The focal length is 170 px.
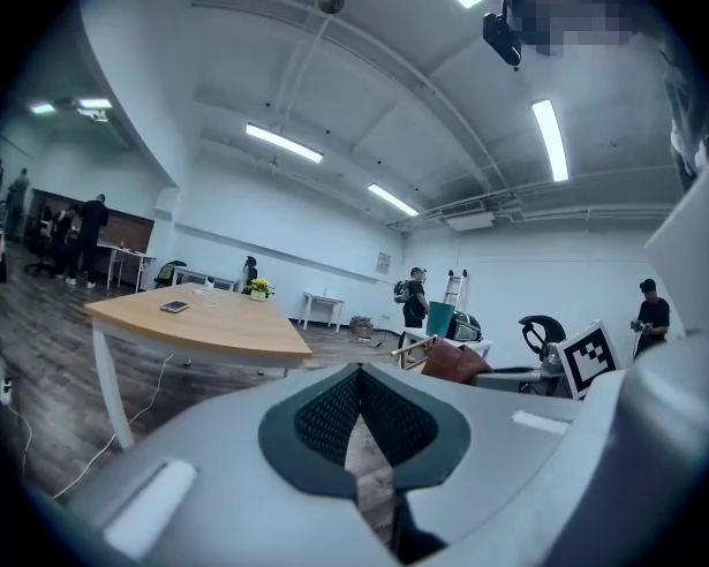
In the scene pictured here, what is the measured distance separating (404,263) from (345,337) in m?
2.810

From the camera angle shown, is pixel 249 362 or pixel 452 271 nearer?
pixel 249 362

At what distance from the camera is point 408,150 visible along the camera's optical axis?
242.7 centimetres

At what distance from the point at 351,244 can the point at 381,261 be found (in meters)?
1.034

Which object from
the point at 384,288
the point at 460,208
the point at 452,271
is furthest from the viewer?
the point at 384,288

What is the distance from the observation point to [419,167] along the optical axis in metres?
2.755

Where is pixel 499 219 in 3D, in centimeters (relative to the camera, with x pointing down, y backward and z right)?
(-133.7, -287.8, 304.3)

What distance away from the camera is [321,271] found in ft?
13.228

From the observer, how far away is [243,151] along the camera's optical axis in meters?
2.474

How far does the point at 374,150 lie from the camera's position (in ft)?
8.506

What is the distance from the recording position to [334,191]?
3.529 m

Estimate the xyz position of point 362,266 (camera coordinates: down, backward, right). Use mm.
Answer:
(-437, -4503, 209)

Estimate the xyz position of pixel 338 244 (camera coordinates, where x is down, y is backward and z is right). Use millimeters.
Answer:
(-928, -4099, -389)

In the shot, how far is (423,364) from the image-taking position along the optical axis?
955 mm

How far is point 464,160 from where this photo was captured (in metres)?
2.107

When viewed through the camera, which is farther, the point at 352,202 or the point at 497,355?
the point at 352,202

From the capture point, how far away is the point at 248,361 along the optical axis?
19.48 inches

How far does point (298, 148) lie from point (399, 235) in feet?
12.262

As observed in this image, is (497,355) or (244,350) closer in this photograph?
(244,350)

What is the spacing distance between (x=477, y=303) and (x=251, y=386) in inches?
151.39

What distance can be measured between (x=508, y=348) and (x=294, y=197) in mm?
5179

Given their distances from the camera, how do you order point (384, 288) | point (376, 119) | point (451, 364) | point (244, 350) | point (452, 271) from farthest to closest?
point (384, 288), point (452, 271), point (376, 119), point (244, 350), point (451, 364)

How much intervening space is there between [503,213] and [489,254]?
0.895m
